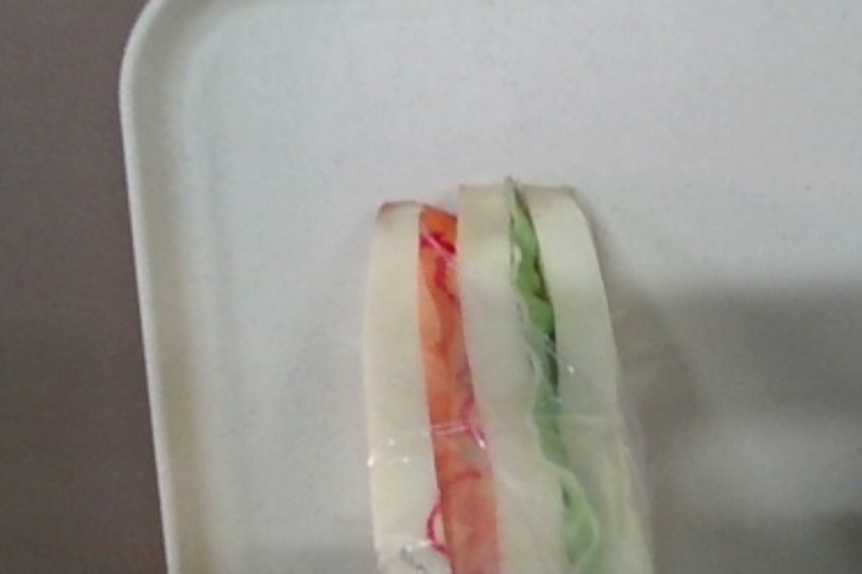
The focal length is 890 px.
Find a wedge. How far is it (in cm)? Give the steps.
Pixel: (513, 513)
Endpoints: (372, 511), (643, 491)
Size in the image = sqrt((643 - 372)^2 + (511 - 491)^2) = 272 px
Physical size: about 4.6 cm
Depth = focal length * physical size / size in the image = 890 * 4.6 / 272 = 15.1 cm
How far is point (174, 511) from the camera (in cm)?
21.5
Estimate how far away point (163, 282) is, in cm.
21.2
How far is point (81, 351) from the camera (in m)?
0.228
